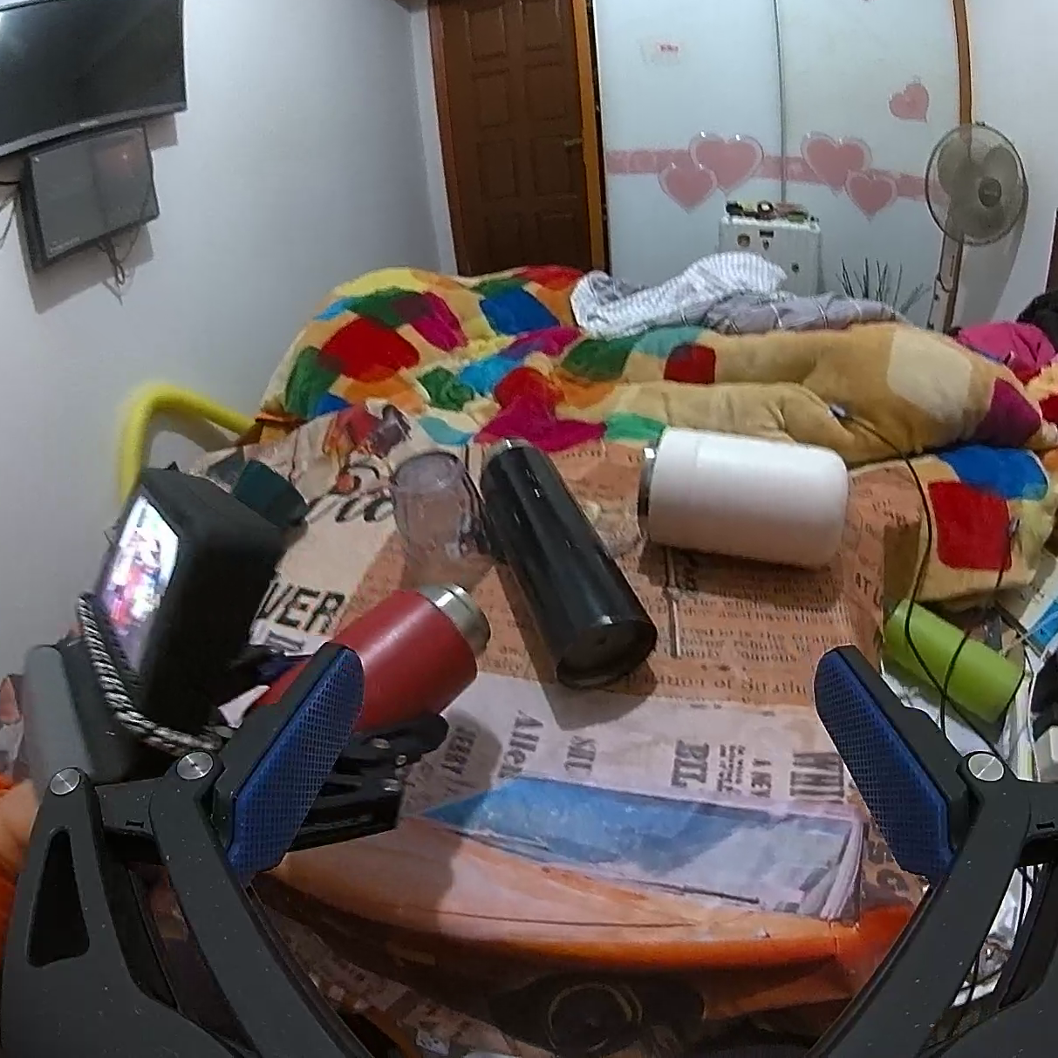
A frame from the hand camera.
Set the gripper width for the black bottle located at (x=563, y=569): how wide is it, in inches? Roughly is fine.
2
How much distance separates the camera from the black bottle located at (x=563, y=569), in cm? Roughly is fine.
31
